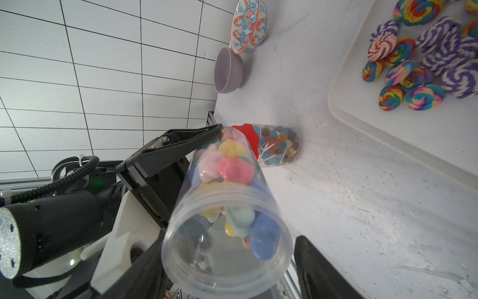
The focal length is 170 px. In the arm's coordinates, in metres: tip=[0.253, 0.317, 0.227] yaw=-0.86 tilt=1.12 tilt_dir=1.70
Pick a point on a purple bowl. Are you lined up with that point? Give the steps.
Purple bowl: at (229, 77)
Where the gripper would land if it went straight down: (233, 244)
Gap right in the image ≈ -0.283 m
Gap up in the image ≈ 0.241 m
Image right, in the arm's axes = (cos(yaw), sin(yaw)) = (cos(-0.86), sin(-0.86)) = (0.652, -0.758)
Image up, in the arm's axes = (-sin(yaw), cos(yaw)) = (0.758, 0.652)
Move = gap right × image right + gap up × image up = -0.283 × (0.652, -0.758) + 0.241 × (0.758, 0.652) = (-0.002, 0.372) m
Goal = tip + move = (0.253, 0.317) + (-0.002, 0.372) = (0.251, 0.689) m
Length of the move = √((-0.002)² + 0.372²) = 0.372 m
Lined up (within 0.02 m)? 0.372 ≥ 0.02, so no
